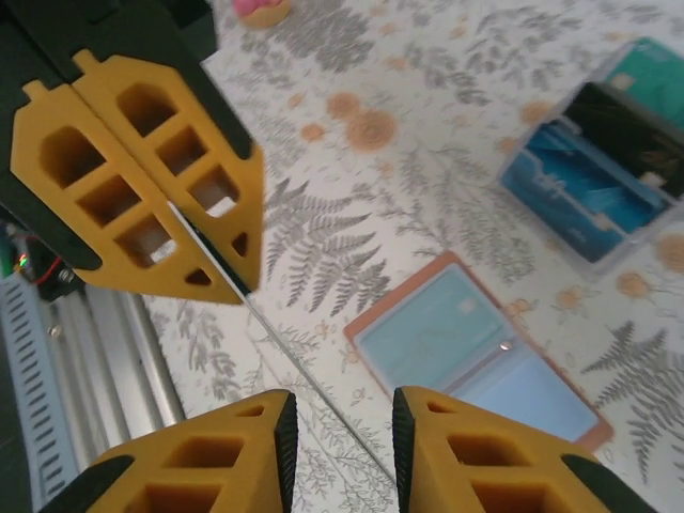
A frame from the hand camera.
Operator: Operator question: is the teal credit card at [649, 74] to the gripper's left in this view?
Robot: no
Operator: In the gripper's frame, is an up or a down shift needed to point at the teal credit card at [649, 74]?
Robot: up
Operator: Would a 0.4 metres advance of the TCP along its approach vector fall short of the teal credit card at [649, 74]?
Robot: no
